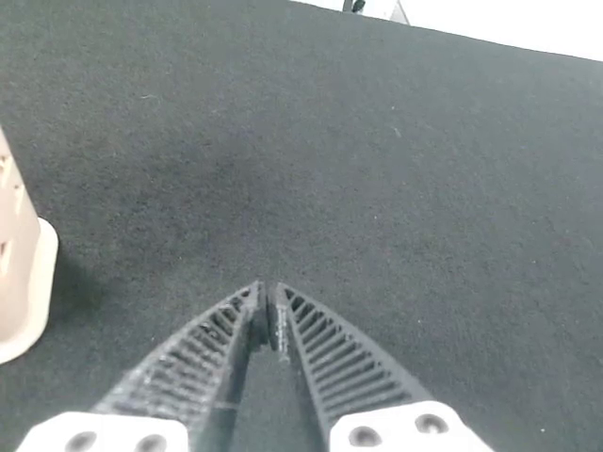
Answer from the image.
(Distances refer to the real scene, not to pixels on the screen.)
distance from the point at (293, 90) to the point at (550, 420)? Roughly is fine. Approx. 23 centimetres
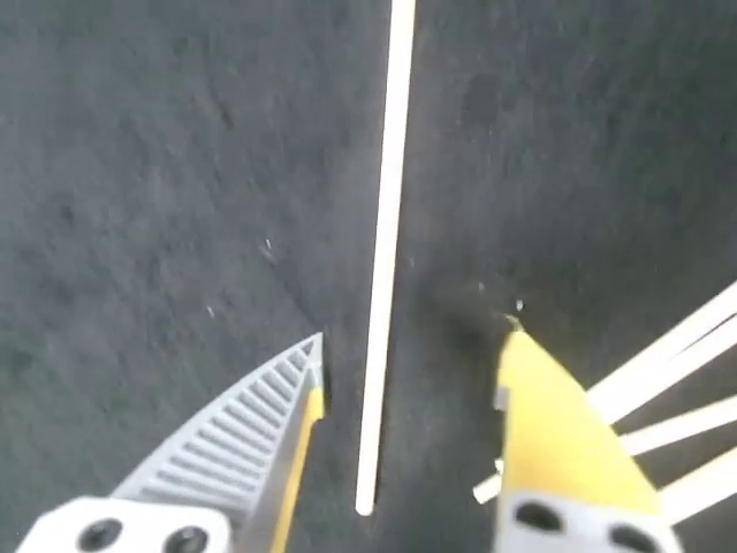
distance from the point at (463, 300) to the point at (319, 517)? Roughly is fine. Approx. 9 centimetres
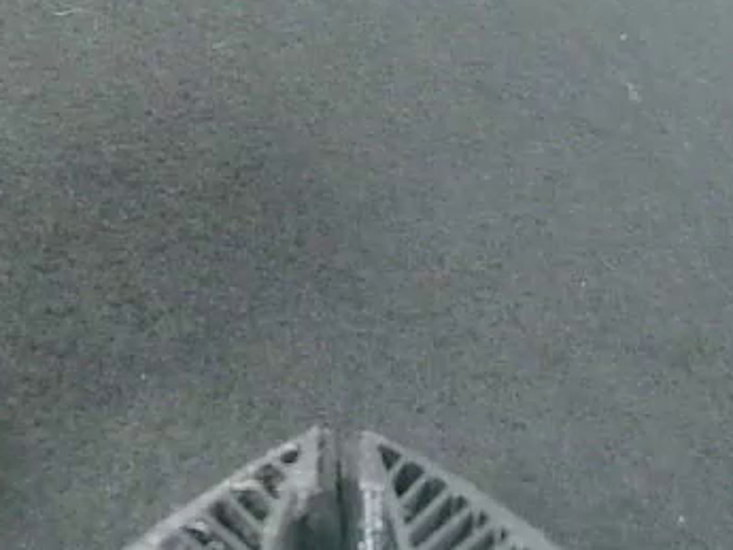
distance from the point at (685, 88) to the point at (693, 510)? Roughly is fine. Approx. 16 centimetres
